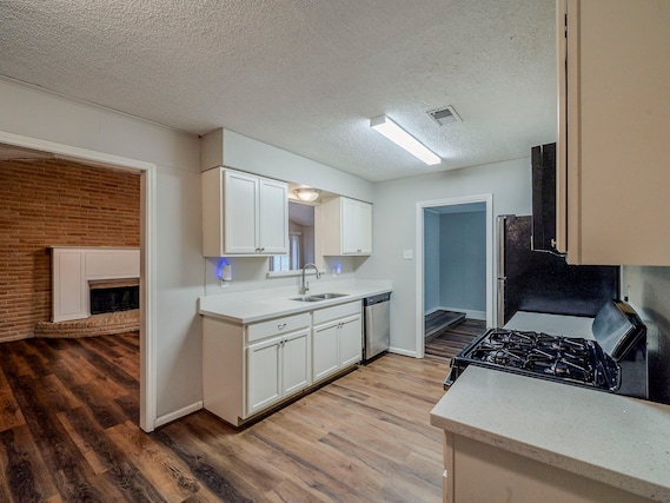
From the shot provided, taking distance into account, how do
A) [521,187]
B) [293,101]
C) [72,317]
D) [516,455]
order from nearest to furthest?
[516,455] → [293,101] → [521,187] → [72,317]

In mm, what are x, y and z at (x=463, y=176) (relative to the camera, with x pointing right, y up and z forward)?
(1617, 948, 3793)

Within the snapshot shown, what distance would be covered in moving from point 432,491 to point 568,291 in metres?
1.81

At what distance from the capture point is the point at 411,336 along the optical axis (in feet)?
13.6

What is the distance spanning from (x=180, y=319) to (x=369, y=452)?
1.84m

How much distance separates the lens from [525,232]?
8.97 ft

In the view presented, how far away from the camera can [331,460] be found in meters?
2.07

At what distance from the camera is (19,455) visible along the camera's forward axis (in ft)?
7.03

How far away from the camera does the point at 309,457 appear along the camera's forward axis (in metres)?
2.09

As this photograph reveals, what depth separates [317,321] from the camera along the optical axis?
10.1ft

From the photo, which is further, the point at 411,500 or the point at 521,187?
the point at 521,187

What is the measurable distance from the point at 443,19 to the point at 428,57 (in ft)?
0.85

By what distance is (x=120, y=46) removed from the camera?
156 centimetres

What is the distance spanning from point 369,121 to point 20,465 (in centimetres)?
342

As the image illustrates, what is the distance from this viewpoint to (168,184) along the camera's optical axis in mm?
2581

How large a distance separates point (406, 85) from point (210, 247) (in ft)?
6.64

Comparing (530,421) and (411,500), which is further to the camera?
(411,500)

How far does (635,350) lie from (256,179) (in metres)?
2.76

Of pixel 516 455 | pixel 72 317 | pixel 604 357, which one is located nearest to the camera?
pixel 516 455

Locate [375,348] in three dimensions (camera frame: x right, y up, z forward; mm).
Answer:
(522, -1249, 3921)

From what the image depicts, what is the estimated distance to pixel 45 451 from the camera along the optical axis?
2.18 meters

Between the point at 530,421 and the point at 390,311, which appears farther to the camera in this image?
the point at 390,311

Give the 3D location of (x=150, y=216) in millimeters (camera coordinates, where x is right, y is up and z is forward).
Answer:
(-1469, 281, 2438)
